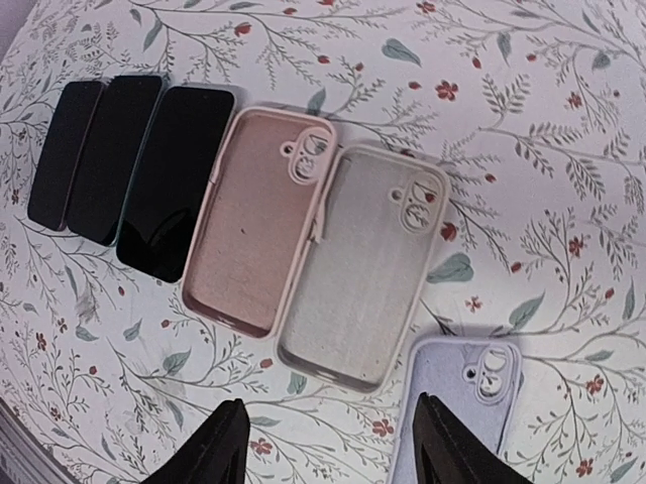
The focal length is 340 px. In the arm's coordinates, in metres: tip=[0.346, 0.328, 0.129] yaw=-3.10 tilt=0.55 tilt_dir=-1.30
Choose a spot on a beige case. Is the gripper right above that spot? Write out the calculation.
Beige case: at (363, 262)
Spot straight below the gripper: (353, 338)
Error right in the image ≈ 0.008 m
Error up in the image ≈ 0.049 m
Image right, in the arm's axes = (cos(yaw), sin(yaw)) = (cos(-3.10), sin(-3.10)) = (-0.999, -0.042)
Image up, in the arm's axes = (-sin(yaw), cos(yaw)) = (0.042, -0.999)
Move = error right × image right + error up × image up = 0.008 × (-0.999, -0.042) + 0.049 × (0.042, -0.999) = (-0.006, -0.049) m
New position = tip + move = (0.346, 0.328) + (-0.006, -0.049) = (0.340, 0.279) m
Length of the move = √((-0.006)² + (-0.049)²) = 0.049 m
Lined up (within 0.02 m)? 0.049 ≥ 0.02, so no
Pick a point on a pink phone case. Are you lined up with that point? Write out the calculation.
Pink phone case: at (257, 217)
Spot straight below the gripper: (353, 338)
Error right in the image ≈ -0.061 m
Error up in the image ≈ 0.080 m
Image right, in the arm's axes = (cos(yaw), sin(yaw)) = (cos(-3.10), sin(-3.10)) = (-0.999, -0.042)
Image up, in the arm's axes = (-sin(yaw), cos(yaw)) = (0.042, -0.999)
Move = error right × image right + error up × image up = -0.061 × (-0.999, -0.042) + 0.080 × (0.042, -0.999) = (0.064, -0.077) m
New position = tip + move = (0.346, 0.328) + (0.064, -0.077) = (0.410, 0.251) m
Length of the move = √(0.064² + (-0.077)²) = 0.100 m
Lined up (within 0.02 m)? 0.100 ≥ 0.02, so no
